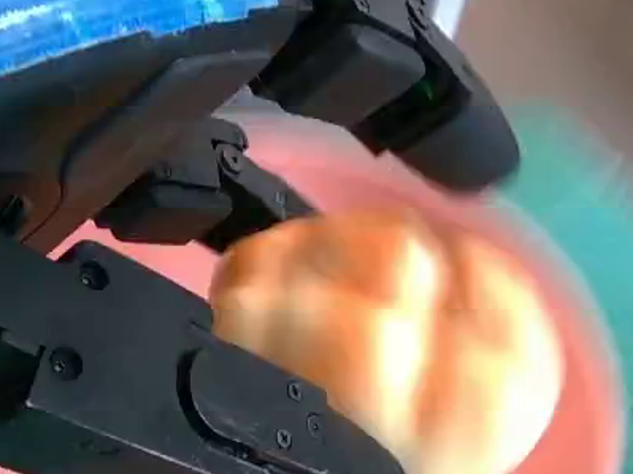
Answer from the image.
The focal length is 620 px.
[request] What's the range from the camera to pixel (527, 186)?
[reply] approximately 16.9in
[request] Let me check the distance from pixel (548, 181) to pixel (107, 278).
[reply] approximately 16.0in
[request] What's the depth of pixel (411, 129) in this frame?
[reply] approximately 5.6in
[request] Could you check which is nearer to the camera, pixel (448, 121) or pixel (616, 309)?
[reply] pixel (448, 121)
